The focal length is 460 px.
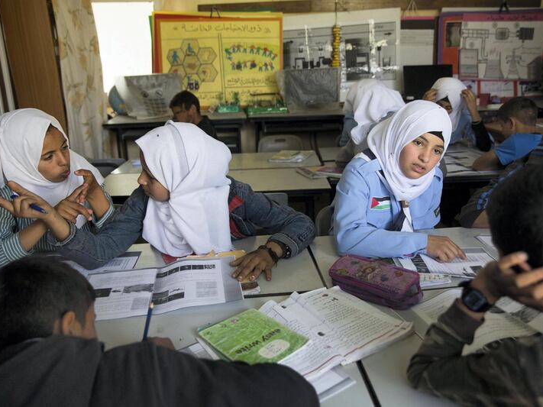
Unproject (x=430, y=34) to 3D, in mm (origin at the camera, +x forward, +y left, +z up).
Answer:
(5016, -1745, 1854)

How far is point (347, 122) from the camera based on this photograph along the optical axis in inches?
148

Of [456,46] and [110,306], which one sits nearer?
[110,306]

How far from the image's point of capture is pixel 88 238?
5.05 ft

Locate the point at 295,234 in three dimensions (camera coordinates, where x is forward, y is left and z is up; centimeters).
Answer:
(166, -9, -11)

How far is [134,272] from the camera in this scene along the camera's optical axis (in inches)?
59.6

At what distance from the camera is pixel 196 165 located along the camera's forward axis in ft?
5.31

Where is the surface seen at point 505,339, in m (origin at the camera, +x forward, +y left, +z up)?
(1.03, -0.53, -0.31)

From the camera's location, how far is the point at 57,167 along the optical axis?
1761 mm

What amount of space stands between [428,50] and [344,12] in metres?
1.02

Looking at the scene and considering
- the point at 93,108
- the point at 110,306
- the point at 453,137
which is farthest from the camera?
the point at 93,108

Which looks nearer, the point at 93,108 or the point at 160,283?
the point at 160,283

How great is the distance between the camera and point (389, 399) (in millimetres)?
921

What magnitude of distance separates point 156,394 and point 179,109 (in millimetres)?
3341

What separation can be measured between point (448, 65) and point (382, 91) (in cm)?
218

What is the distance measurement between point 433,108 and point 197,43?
3.85 m

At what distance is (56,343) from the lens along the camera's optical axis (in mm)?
733

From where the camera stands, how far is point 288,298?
1.31m

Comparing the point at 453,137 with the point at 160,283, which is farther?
the point at 453,137

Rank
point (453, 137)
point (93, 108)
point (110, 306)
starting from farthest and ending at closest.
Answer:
point (93, 108)
point (453, 137)
point (110, 306)

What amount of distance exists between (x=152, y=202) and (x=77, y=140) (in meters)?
2.95

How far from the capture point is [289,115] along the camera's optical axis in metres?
4.71

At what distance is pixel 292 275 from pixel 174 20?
423 centimetres
